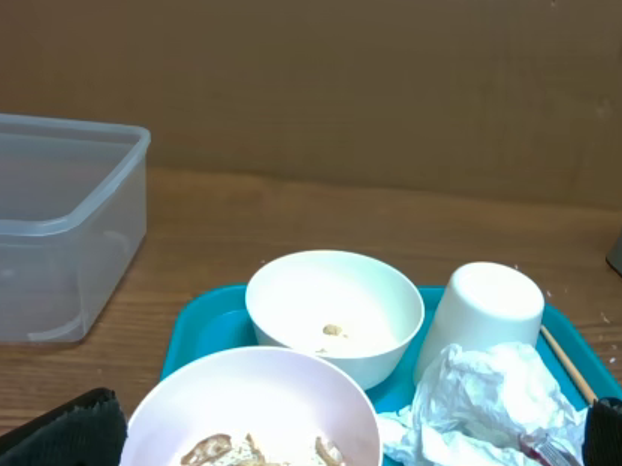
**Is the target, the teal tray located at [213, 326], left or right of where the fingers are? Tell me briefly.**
Left, that's it.

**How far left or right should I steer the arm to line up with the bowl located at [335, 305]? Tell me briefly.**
Should be 15 mm to the left.

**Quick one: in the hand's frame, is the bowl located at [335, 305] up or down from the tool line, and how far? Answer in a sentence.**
Go 131 mm down.

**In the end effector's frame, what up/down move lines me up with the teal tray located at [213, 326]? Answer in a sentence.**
It's 138 mm down in the gripper's frame.

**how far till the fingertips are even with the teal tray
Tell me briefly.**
Something like 222 mm.

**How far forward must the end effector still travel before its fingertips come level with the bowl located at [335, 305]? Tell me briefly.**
About 239 mm, forward only.

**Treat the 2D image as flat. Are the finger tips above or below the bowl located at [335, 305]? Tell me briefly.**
In the 2D image, the finger tips are below the bowl located at [335, 305].

